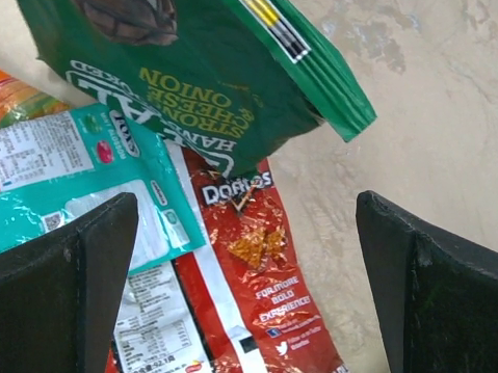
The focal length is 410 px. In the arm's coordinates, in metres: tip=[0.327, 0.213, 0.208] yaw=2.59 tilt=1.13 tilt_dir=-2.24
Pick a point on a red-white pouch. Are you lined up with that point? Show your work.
Red-white pouch: pixel (263, 317)
Going straight down, the gripper lands at: (192, 225)
Offset right in the image ~ 0.050 m
Offset up in the image ~ -0.066 m
Image right, in the arm's axes = (cos(yaw), sin(yaw)) = (cos(2.59), sin(2.59)) = (-0.852, 0.524)
Image up, in the arm's axes = (-sin(yaw), cos(yaw)) = (-0.524, -0.852)
Move = offset right * image right + offset up * image up = 0.050 * (-0.852, 0.524) + (-0.066) * (-0.524, -0.852) = (-0.008, 0.082) m
New position = tip + move = (0.327, 0.213) + (-0.008, 0.082) = (0.319, 0.295) m
Length of the move = sqrt((-0.008)**2 + 0.082**2) = 0.082 m
Lined up (within 0.02 m)? 0.082 >= 0.02, so no
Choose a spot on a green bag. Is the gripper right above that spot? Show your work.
Green bag: pixel (169, 26)
Going straight down, the gripper lands at: (192, 225)
Offset right in the image ~ -0.030 m
Offset up in the image ~ 0.080 m
Image right, in the arm's axes = (cos(yaw), sin(yaw)) = (cos(2.59), sin(2.59)) = (-0.852, 0.524)
Image up, in the arm's axes = (-sin(yaw), cos(yaw)) = (-0.524, -0.852)
Move = offset right * image right + offset up * image up = -0.030 * (-0.852, 0.524) + 0.080 * (-0.524, -0.852) = (-0.016, -0.084) m
New position = tip + move = (0.327, 0.213) + (-0.016, -0.084) = (0.311, 0.129) m
Length of the move = sqrt((-0.016)**2 + (-0.084)**2) = 0.086 m
Lined up (within 0.02 m)? 0.086 >= 0.02, so no
